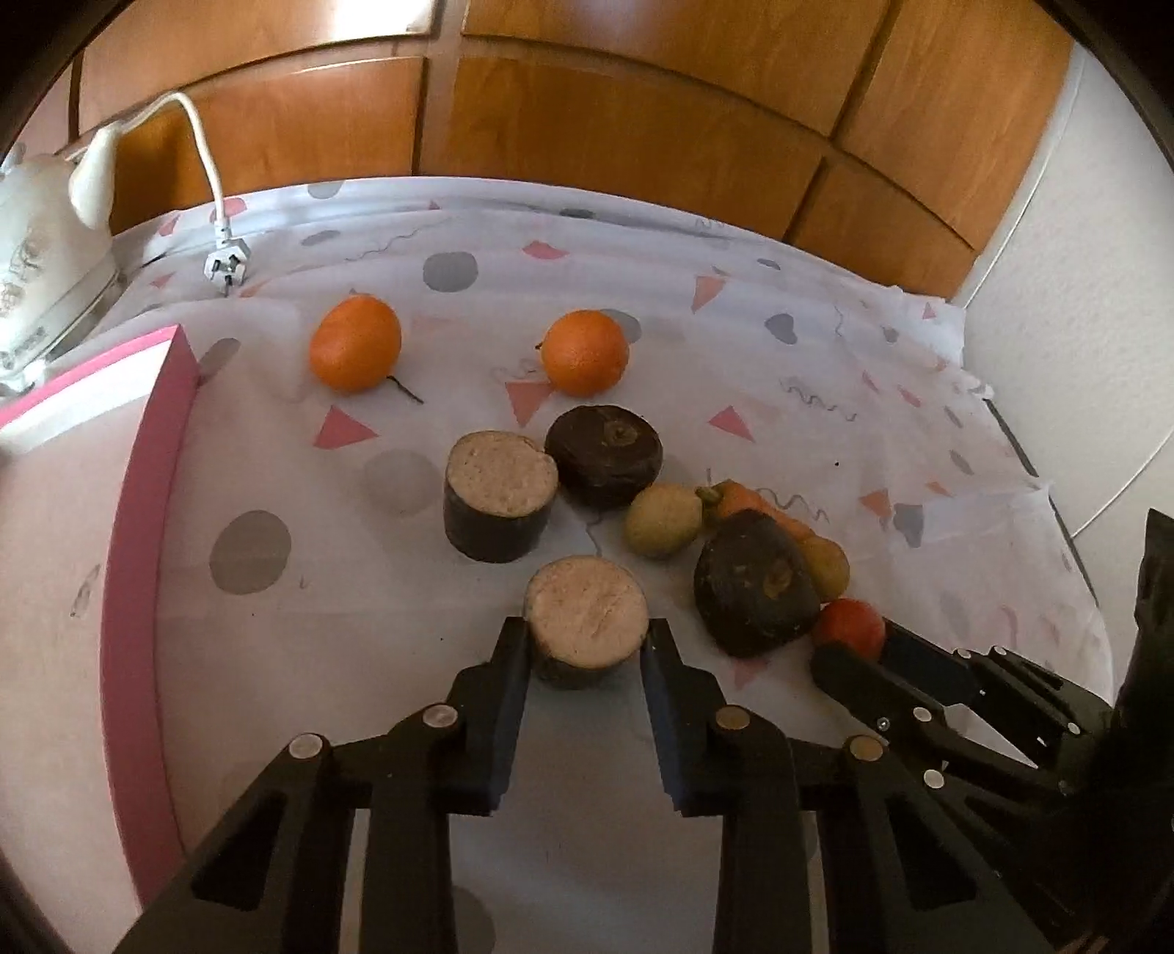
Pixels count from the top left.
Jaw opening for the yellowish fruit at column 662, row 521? 2.6 cm wide.
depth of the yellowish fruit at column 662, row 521 The depth is 14.6 cm.
